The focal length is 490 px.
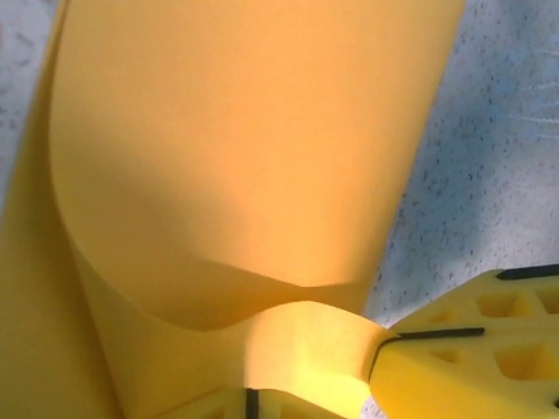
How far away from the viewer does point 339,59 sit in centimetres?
10.0

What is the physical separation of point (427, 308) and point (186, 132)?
0.074 metres

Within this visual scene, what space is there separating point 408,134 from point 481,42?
0.172 feet

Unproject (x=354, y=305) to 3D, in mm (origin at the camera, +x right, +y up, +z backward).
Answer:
(19, -25, -126)

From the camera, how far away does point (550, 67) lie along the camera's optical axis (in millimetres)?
237

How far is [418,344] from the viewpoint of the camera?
0.350 feet

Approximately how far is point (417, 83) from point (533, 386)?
0.076 metres

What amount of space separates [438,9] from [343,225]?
6.2cm

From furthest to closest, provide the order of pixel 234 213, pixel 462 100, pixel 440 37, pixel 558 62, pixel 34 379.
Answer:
pixel 558 62
pixel 462 100
pixel 440 37
pixel 234 213
pixel 34 379

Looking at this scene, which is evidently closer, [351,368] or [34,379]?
[34,379]

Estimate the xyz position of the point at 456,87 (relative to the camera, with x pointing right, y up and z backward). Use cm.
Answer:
(5.3, 3.6, -15.2)

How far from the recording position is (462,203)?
0.181 metres

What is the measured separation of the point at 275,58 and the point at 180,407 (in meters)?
0.060

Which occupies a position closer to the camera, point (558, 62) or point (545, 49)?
point (545, 49)

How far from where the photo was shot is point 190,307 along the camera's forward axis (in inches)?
3.19

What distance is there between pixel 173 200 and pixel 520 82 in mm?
179

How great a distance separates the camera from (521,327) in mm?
104

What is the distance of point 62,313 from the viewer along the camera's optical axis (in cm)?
6.2

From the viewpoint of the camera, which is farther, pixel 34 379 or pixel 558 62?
pixel 558 62

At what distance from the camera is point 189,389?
83 mm

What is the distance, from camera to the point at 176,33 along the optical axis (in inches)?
2.67

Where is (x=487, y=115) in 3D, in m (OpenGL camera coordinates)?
(0.074, 0.033, -0.181)

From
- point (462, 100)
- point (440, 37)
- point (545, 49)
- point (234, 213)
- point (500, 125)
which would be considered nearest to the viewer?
point (234, 213)
